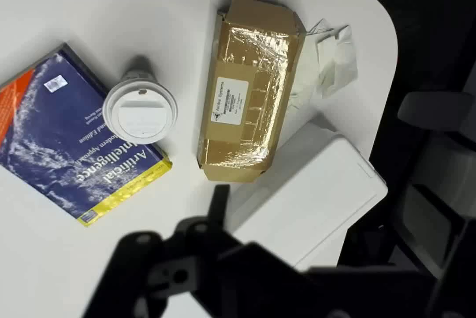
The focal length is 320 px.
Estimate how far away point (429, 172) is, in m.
1.115
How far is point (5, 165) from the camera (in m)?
0.484
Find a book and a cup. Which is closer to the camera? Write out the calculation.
Book: pixel (64, 145), depth ≈ 49.6 cm
Cup: pixel (139, 112), depth ≈ 41.9 cm
Depths: 41.9 < 49.6
Closer: cup
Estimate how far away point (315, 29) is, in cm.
56.7
